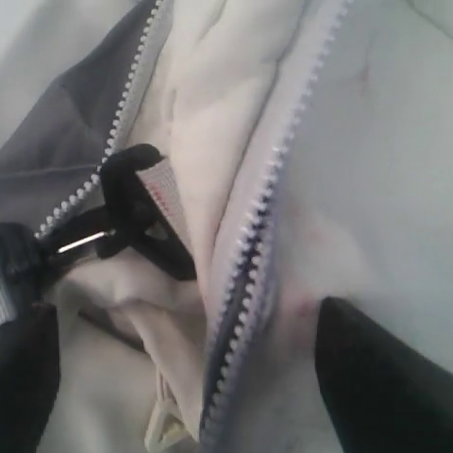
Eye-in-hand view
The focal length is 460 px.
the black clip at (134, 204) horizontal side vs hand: left
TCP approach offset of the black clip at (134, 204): 23 mm
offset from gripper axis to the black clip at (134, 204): left by 15 mm, then up by 26 mm
